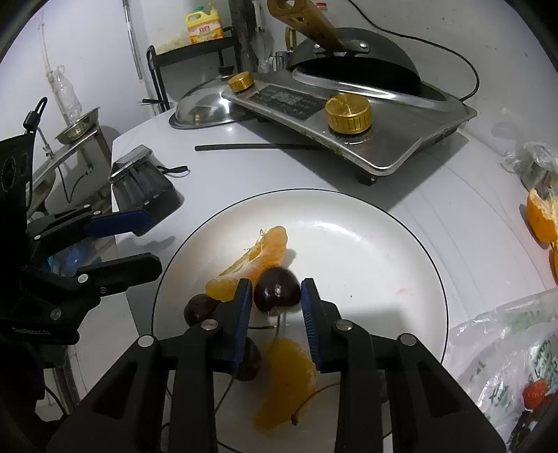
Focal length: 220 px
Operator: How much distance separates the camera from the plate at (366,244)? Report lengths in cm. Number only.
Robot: 15.2
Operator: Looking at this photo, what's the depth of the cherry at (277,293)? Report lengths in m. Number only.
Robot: 0.117
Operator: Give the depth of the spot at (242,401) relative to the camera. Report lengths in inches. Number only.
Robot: 3.7
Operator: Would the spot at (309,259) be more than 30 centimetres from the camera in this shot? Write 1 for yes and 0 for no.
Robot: 0
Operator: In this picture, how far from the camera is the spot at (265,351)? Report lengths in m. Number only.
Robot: 0.116
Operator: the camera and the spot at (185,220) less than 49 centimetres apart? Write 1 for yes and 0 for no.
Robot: 1
